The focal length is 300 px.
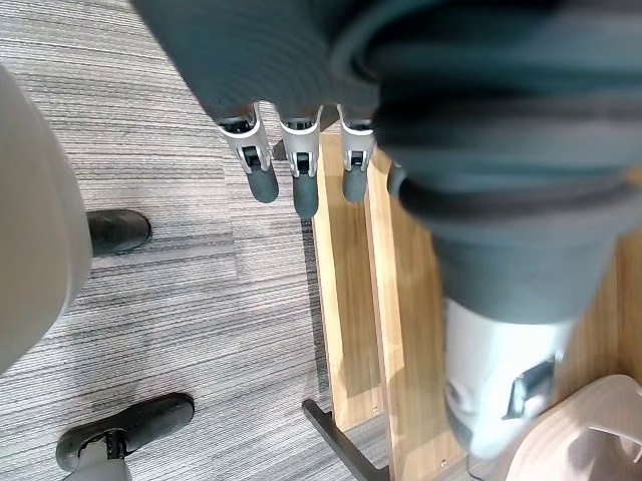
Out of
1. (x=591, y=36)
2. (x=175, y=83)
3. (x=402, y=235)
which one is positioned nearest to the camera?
(x=591, y=36)

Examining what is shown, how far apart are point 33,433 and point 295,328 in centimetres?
40.8

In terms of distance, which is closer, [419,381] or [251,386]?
[419,381]

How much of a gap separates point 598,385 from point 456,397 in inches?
11.30

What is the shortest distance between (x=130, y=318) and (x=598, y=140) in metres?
0.566

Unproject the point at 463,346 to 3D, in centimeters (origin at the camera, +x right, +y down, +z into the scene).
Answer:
(2.8, 2.0, 6.3)

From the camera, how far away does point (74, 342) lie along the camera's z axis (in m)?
0.441

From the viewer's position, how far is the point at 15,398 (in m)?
0.410

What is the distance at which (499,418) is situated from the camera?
0.065 meters

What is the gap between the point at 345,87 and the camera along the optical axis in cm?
6.7

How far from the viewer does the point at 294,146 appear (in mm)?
133

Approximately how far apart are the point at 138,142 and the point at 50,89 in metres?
0.124

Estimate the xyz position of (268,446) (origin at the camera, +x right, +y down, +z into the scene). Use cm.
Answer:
(-11.9, 37.8, 57.8)

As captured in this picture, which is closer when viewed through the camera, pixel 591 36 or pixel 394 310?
pixel 591 36

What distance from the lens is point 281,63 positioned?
0.209 feet

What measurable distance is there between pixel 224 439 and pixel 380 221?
1.599 ft

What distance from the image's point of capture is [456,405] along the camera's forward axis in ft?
0.229

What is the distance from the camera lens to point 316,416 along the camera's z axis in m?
0.563

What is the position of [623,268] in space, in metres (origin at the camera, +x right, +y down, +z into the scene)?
(0.275, 0.018, 0.285)

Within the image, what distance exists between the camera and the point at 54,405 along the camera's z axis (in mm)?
432

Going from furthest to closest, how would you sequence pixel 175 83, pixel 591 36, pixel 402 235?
pixel 175 83 → pixel 402 235 → pixel 591 36

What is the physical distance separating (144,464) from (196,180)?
0.470m

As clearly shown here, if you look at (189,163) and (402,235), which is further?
(189,163)
